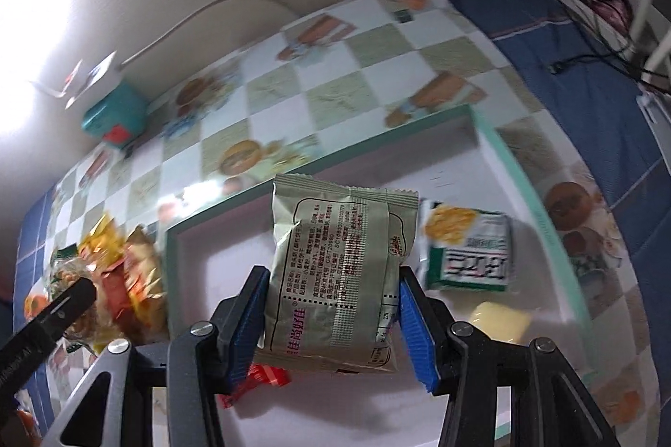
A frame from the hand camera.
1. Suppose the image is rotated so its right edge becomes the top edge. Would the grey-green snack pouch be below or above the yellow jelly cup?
below
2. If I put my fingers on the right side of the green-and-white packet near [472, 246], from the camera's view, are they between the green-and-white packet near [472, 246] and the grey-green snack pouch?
no
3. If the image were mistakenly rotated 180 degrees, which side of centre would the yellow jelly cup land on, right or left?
left
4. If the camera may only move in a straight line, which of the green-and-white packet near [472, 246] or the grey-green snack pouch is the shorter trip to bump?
the grey-green snack pouch
